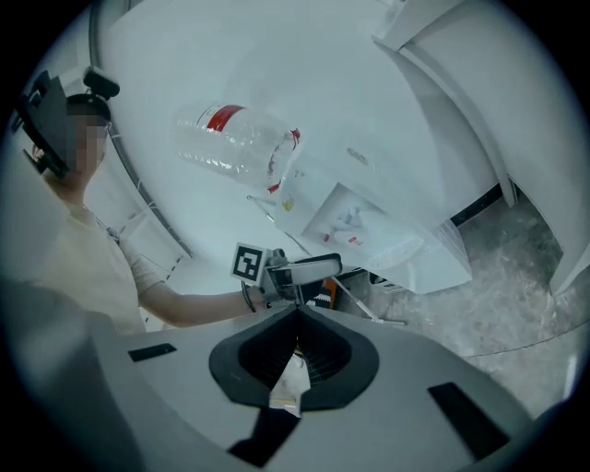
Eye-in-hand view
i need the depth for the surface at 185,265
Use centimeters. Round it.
295 centimeters.
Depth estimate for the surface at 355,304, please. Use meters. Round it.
1.08 meters.
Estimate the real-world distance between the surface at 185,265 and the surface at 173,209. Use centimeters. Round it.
226 centimeters.
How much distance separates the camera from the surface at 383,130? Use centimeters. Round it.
36 centimeters.
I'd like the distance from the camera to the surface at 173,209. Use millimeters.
1409 millimeters.
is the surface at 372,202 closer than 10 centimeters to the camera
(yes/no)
No.
